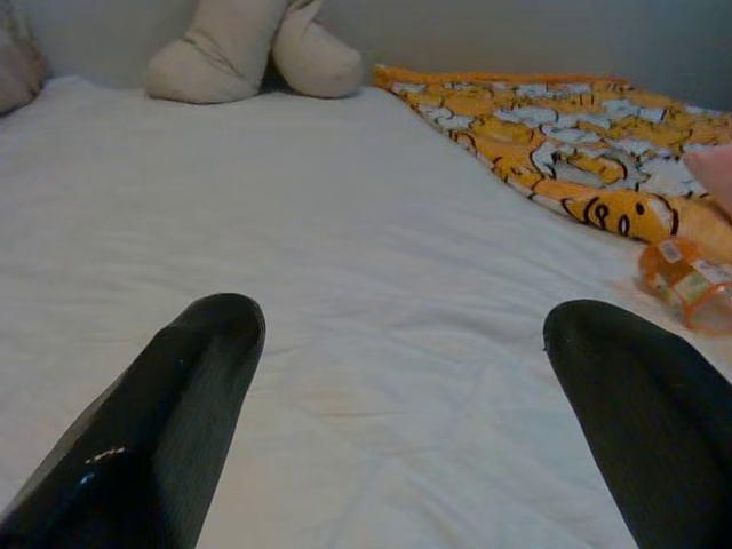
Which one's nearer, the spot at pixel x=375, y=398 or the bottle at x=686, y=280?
The spot at pixel x=375, y=398

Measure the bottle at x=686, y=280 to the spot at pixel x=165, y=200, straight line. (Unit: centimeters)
About 56.6 centimeters

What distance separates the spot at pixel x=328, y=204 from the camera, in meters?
About 0.587 meters

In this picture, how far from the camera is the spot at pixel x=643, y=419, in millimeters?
About 71 millimeters

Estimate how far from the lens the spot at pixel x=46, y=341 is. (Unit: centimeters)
About 34.7 centimeters

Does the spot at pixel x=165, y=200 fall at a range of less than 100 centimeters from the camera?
Yes

